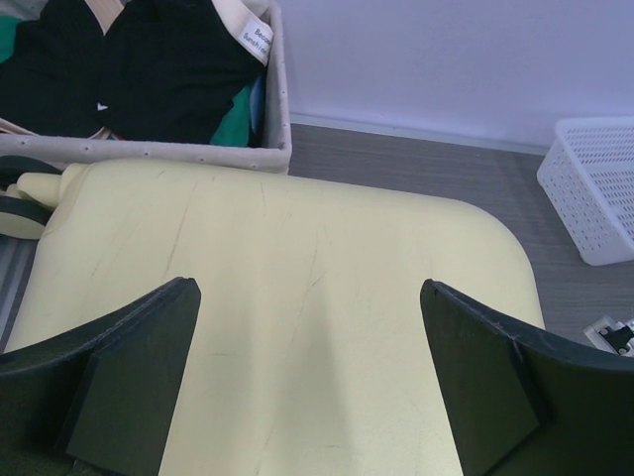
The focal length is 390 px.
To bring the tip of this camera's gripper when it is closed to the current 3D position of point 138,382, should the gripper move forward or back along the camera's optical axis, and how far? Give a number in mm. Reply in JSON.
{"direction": "back", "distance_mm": 51}

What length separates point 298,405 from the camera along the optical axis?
0.232 meters

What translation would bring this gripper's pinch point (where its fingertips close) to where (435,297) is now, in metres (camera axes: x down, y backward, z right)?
(0.001, 0.015, 0.044)

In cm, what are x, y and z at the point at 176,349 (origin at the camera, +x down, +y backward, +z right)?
(3.6, -12.6, -4.6)

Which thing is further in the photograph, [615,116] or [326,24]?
[615,116]

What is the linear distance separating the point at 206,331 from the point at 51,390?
18.7 centimetres

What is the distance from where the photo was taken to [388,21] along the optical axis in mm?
526

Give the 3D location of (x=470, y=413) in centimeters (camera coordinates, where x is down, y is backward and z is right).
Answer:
(4.7, -10.6, 4.2)

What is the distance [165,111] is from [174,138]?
31 mm

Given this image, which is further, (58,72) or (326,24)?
(326,24)

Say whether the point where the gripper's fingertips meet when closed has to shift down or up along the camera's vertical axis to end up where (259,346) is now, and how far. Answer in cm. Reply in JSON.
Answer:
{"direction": "down", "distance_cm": 4.9}

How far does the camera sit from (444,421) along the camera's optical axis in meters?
0.239

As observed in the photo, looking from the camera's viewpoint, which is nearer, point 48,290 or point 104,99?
point 48,290

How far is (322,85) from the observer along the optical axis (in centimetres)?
61.0

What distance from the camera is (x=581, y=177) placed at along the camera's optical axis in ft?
1.953

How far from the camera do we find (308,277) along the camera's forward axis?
0.896ft

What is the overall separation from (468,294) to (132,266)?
0.239 meters

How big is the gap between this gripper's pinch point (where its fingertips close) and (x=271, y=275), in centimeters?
12.5

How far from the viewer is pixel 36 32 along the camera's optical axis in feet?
1.351

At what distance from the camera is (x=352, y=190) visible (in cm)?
31.3

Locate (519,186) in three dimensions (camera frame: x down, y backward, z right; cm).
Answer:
(-9.5, -69.1, 36.1)

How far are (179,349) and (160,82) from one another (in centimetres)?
39.9

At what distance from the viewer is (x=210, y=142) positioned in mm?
488

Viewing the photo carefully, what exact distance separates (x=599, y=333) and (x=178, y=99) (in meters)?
0.494

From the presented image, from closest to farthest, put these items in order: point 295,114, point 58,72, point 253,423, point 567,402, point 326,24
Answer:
1. point 567,402
2. point 253,423
3. point 58,72
4. point 326,24
5. point 295,114

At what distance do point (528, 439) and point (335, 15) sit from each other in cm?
55.3

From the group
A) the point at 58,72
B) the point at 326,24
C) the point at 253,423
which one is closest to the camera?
the point at 253,423
